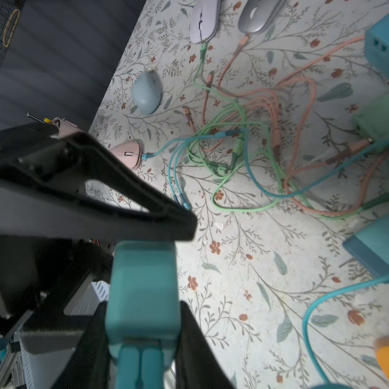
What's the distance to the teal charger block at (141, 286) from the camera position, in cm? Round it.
8 centimeters
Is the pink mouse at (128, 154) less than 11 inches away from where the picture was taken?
nope
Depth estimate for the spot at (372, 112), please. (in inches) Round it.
10 inches
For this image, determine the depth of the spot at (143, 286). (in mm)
81 millimeters
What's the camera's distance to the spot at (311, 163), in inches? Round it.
12 inches
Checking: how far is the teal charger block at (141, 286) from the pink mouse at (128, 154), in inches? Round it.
16 inches
